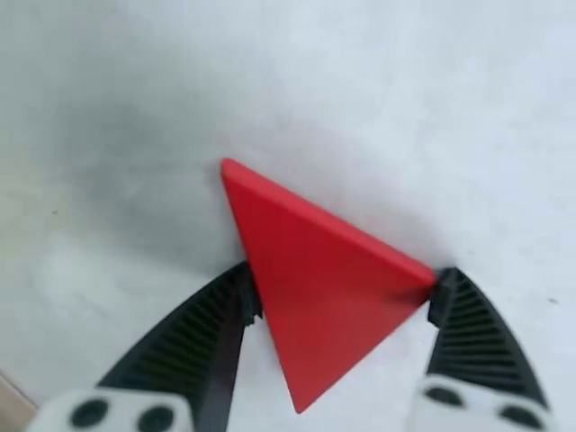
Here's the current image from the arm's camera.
Operator: Between the red triangle at <315, 260> and point <502, 284>, how far is it? Tell me briefly.
Robot: roughly 0.056 m
Operator: Between point <94, 85> and point <377, 173>, how far is it? Tell me briefly.
Robot: roughly 0.069 m
Operator: Between point <52, 81> and point <526, 274>, how far is it? Tell me briefly.
Robot: roughly 0.132 m
Operator: Between point <189, 288> and point <564, 404>, how far is it? Tell me briefly.
Robot: roughly 0.145 m
Operator: What's the distance from my viewpoint to the red triangle at <315, 260>? Tell me briefly.
Robot: 0.113 m.
